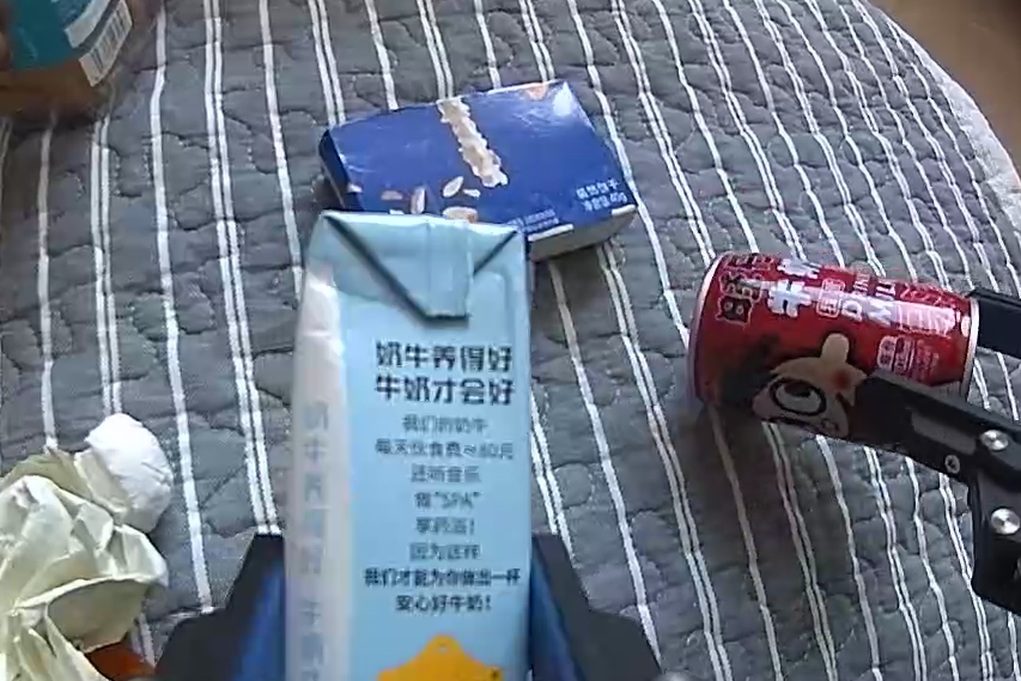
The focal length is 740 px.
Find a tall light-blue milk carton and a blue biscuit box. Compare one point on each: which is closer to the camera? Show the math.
Tall light-blue milk carton: pixel (413, 460), depth ≈ 11.0 cm
Blue biscuit box: pixel (479, 184), depth ≈ 22.7 cm
Comparison: 11.0 < 22.7
Answer: tall light-blue milk carton
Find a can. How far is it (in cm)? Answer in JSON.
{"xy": [832, 334], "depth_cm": 18.6}
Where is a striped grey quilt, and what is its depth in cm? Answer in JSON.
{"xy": [736, 101], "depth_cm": 28.3}
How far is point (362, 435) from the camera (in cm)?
11.0
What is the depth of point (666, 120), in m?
0.276
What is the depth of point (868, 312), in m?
0.182
